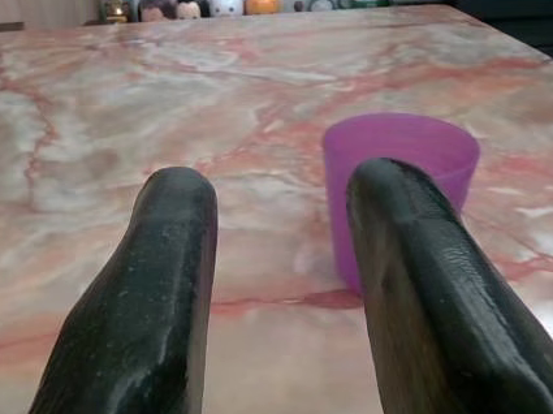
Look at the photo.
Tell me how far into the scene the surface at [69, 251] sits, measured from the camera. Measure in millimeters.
about 333 millimeters

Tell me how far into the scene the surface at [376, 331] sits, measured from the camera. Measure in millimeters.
about 92 millimeters

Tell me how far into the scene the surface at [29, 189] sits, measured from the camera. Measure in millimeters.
about 404 millimeters

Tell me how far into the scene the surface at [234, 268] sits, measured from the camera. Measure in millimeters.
about 314 millimeters

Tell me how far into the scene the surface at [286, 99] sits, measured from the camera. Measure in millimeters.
about 549 millimeters

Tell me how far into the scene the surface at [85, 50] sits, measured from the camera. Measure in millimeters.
about 763 millimeters

